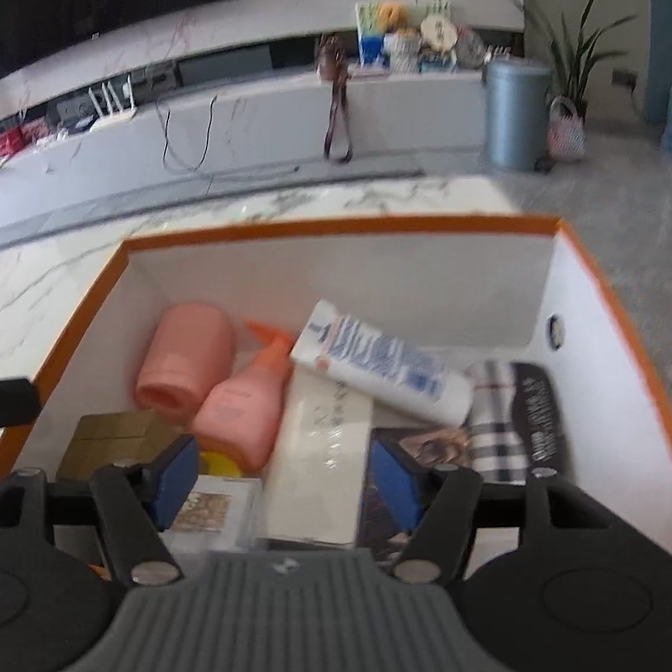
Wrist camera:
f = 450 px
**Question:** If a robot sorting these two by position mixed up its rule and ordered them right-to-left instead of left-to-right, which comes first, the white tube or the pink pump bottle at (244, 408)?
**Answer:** the white tube

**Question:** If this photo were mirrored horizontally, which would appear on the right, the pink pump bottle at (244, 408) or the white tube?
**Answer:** the pink pump bottle

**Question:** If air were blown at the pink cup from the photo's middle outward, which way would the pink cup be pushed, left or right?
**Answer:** left

